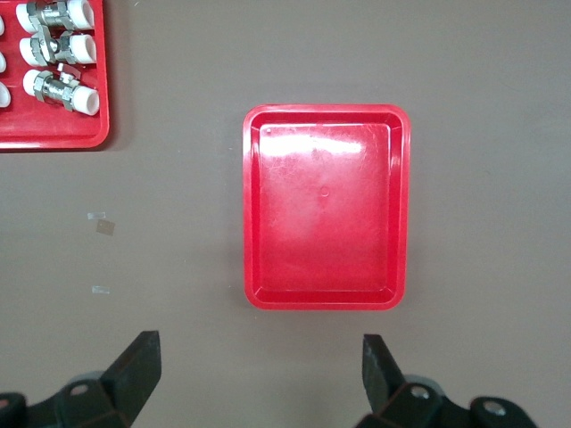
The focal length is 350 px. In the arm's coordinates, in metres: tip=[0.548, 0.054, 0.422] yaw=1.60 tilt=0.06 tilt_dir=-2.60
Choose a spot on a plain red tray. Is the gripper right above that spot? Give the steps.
Plain red tray: at (326, 167)
Going straight down, the gripper lands at: (286, 234)
Offset right in the picture ≈ 0.067 m
Offset up in the picture ≈ 0.111 m
Picture right, in the arm's axes = (cos(yaw), sin(yaw)) = (cos(1.60), sin(1.60)) = (-0.029, 1.000)
Picture up, in the arm's axes = (-sin(yaw), cos(yaw)) = (-1.000, -0.029)
Move = offset right · picture right + offset up · picture up = 0.067 · (-0.029, 1.000) + 0.111 · (-1.000, -0.029) = (-0.113, 0.064) m
Goal = tip + move = (0.548, 0.054) + (-0.113, 0.064) = (0.435, 0.118) m
Distance to move = √((-0.113)² + 0.064²) = 0.130 m
Lined up (within 0.02 m)? 0.130 ≥ 0.02, so no
